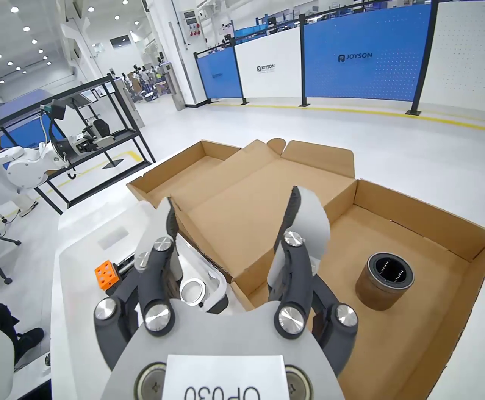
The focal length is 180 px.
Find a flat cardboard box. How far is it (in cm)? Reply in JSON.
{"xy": [416, 226], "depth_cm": 29.9}
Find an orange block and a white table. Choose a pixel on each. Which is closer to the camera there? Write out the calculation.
Orange block: pixel (104, 275), depth ≈ 34.2 cm
White table: pixel (75, 225), depth ≈ 59.0 cm
Compare the depths: 34.2 < 59.0
Closer to the camera: orange block
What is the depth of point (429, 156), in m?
1.326
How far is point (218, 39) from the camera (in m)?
4.189
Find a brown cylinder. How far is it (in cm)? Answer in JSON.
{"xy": [385, 281], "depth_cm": 20.4}
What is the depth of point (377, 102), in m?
2.147
